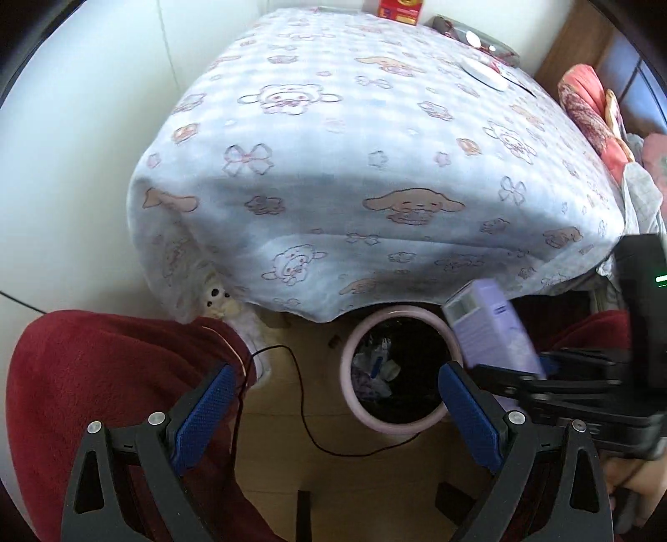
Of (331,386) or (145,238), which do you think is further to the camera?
(331,386)

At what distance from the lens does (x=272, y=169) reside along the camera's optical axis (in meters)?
0.10

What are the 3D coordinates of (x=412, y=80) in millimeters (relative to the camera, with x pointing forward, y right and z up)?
(118, 49, 132)

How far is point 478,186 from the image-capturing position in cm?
10.5

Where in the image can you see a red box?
(400,10)

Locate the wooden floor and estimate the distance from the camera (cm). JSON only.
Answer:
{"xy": [292, 421], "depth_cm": 48.6}

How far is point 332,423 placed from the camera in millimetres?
493

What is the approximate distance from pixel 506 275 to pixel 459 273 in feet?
0.17

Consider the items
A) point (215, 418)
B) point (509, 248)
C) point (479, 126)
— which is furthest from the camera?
point (509, 248)

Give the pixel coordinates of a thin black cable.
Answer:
[302,401]

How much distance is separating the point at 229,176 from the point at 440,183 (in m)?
0.09

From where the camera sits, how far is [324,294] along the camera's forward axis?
22.0 cm

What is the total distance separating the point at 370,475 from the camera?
18.27 inches

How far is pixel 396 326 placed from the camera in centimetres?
43.0

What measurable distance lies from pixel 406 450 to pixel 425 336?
1.025ft

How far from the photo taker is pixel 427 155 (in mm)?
97

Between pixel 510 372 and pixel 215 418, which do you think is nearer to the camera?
pixel 215 418

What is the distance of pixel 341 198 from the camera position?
0.11 metres

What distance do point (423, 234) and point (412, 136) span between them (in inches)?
2.50

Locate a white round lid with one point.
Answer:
[485, 76]

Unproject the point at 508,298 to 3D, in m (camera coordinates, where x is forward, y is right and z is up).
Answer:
(0.241, 0.195, -0.012)
